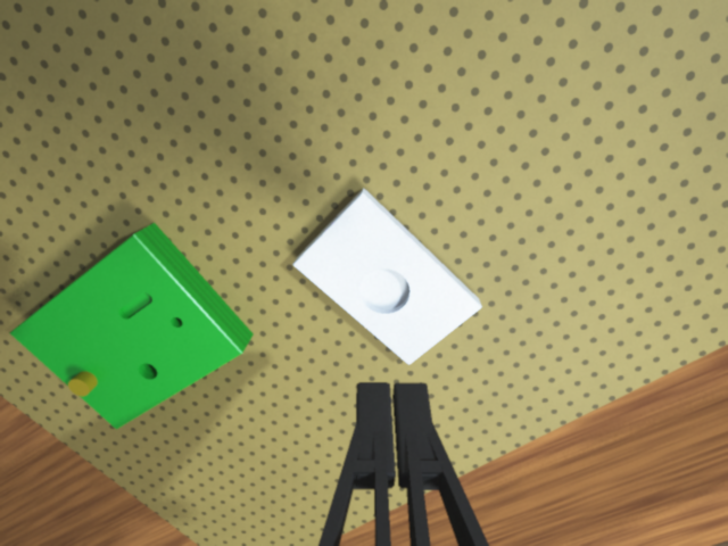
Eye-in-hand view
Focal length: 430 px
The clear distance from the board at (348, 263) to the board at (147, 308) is 4 centimetres.
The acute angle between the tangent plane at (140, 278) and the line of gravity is 90 deg.
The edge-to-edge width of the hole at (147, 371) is 1 centimetre.
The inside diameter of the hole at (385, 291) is 2 centimetres.
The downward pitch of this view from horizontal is 66 deg.
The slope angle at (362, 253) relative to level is 0 deg.
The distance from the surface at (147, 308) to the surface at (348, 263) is 9 centimetres.
